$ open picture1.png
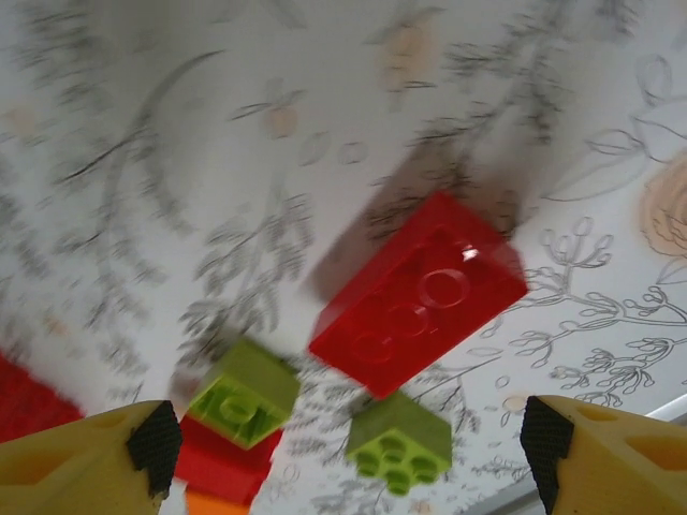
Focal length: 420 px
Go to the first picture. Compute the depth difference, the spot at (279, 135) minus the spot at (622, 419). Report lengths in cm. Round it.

4

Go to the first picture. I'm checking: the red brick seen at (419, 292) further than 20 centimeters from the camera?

no

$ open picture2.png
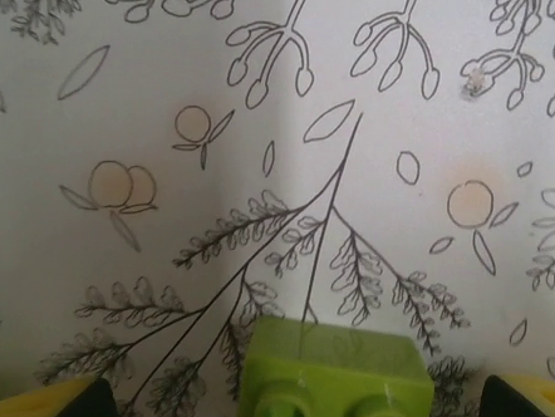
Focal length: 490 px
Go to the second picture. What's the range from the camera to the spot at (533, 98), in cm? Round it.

9

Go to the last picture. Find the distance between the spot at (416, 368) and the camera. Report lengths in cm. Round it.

8

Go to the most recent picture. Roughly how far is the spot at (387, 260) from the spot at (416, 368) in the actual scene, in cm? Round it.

2

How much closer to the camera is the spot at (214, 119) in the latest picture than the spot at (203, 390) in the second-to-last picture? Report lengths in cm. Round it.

7

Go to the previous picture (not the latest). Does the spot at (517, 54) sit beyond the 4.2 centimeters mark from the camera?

yes

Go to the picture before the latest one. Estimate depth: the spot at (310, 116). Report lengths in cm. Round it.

12

